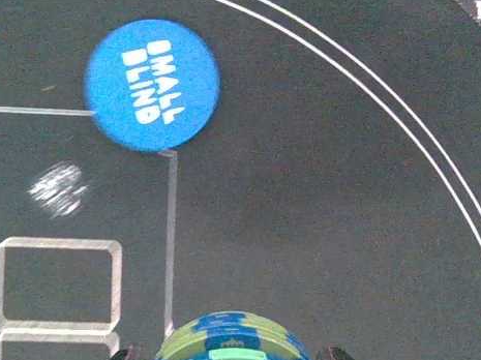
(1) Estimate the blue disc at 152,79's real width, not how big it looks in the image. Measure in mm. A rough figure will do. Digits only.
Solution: 49
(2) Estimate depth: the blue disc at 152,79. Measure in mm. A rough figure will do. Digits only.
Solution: 149
